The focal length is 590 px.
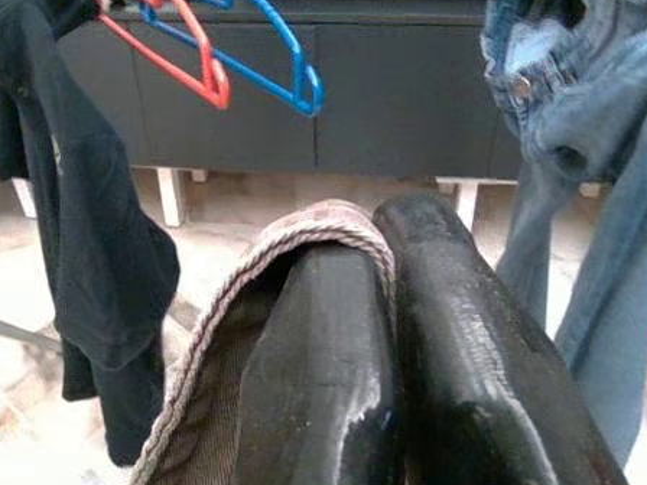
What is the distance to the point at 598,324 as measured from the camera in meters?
0.50

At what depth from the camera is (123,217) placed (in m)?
0.50

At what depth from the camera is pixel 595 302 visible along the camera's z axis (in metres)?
0.49

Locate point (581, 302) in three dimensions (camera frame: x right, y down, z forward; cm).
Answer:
(22.2, 5.2, 49.9)

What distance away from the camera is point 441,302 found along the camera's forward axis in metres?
0.07

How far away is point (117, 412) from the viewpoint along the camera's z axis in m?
0.71

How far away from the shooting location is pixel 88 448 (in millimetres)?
941

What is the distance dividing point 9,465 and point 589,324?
0.90 m

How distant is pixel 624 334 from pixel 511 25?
313 mm

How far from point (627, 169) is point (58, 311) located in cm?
50.0

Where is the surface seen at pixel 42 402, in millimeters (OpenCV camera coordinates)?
(-503, 286, 1014)

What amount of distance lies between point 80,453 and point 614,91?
36.07 inches

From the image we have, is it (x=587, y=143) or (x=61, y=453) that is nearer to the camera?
(x=587, y=143)

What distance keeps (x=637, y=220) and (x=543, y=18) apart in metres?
0.25

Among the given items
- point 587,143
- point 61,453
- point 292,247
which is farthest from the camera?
point 61,453

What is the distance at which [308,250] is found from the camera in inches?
2.85

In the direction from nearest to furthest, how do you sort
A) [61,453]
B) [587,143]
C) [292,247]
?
[292,247]
[587,143]
[61,453]

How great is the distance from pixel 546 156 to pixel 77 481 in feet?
2.73

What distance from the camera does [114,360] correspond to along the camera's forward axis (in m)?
0.54

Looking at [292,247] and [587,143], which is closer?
[292,247]

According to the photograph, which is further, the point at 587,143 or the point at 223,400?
the point at 587,143

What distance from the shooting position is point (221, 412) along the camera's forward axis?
90 millimetres

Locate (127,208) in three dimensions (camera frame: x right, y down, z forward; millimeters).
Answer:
(-171, -30, 504)
